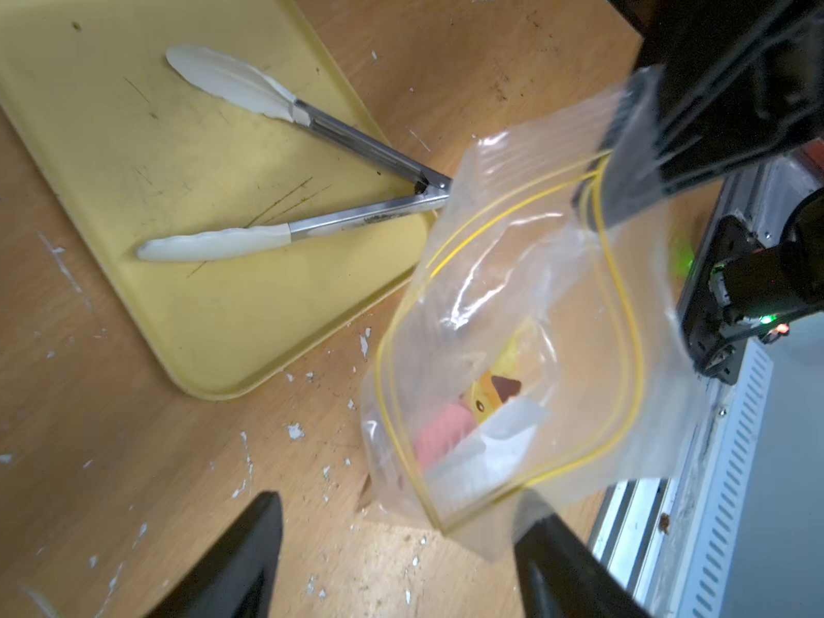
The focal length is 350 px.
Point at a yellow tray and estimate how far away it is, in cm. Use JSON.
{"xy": [100, 160], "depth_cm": 23.2}
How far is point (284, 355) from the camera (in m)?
0.238
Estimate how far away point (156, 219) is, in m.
0.234
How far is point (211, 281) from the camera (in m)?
0.235
